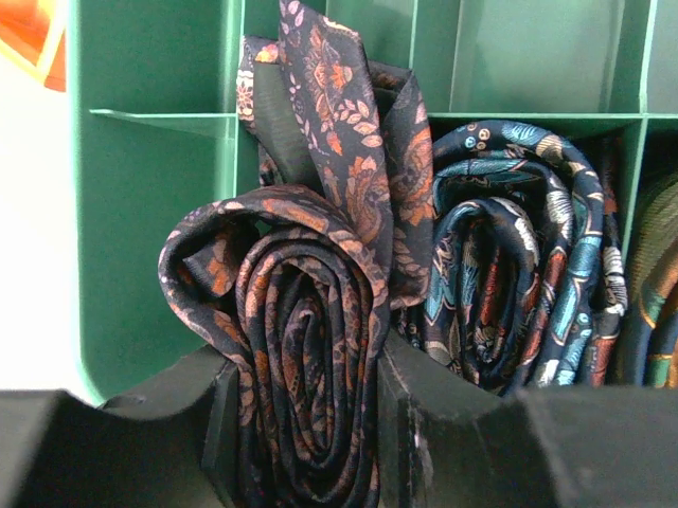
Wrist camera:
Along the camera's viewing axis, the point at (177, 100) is 20cm out.
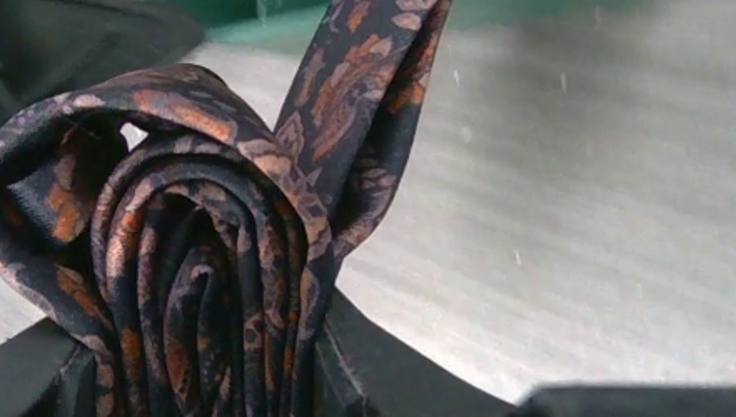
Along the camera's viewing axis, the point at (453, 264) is 32cm out.
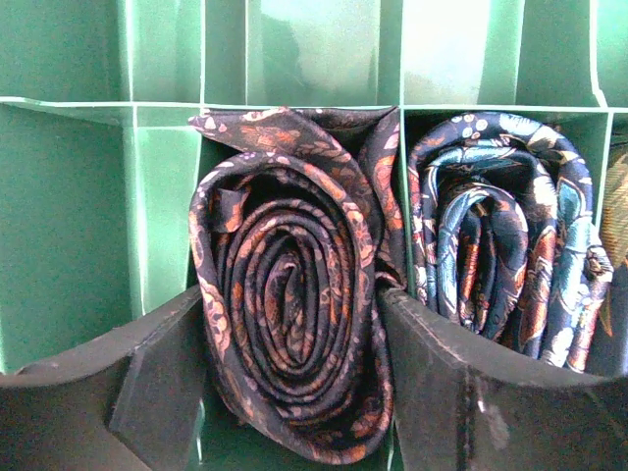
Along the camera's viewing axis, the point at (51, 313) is 14cm out.
